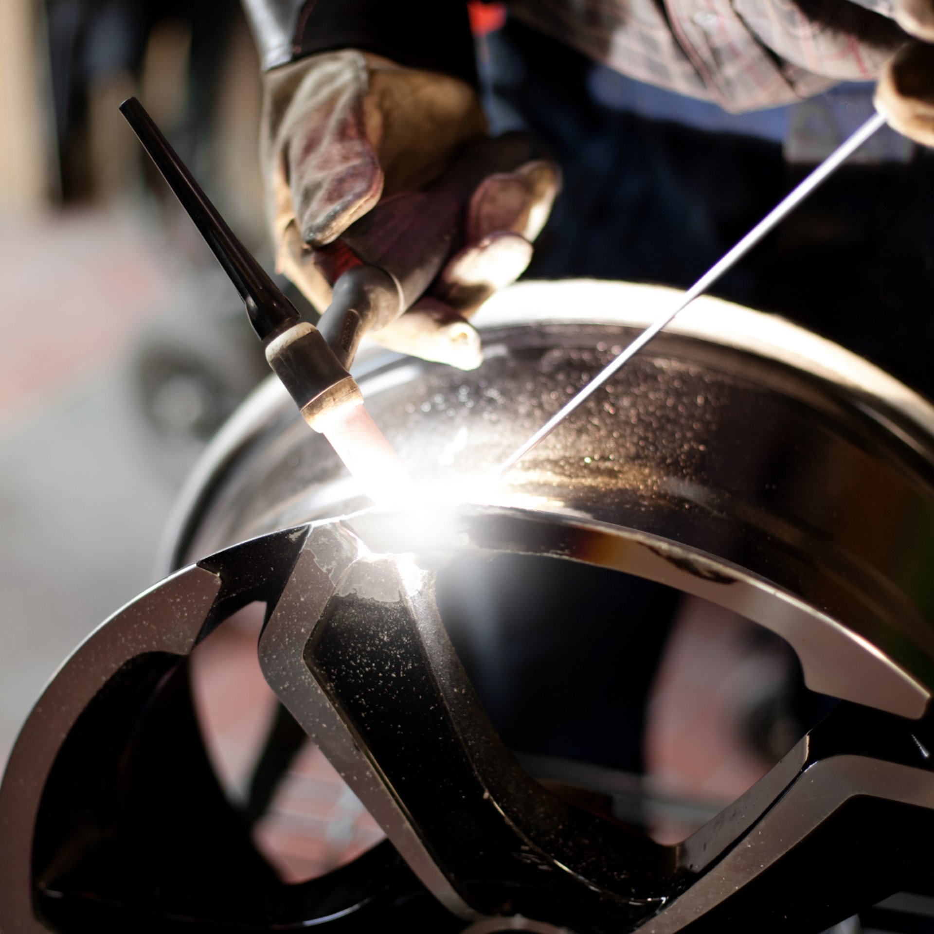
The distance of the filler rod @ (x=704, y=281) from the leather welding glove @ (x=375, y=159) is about 6.3in.
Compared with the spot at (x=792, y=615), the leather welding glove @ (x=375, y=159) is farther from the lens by 5.2in.
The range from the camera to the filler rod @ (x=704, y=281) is 20.5in.
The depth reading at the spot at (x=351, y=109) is 24.0in.
